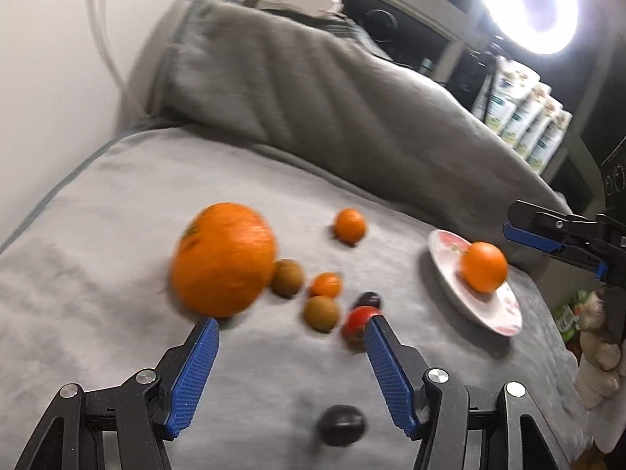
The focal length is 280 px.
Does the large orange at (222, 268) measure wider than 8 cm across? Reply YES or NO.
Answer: NO
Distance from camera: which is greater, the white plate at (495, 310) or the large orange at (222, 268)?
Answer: the white plate
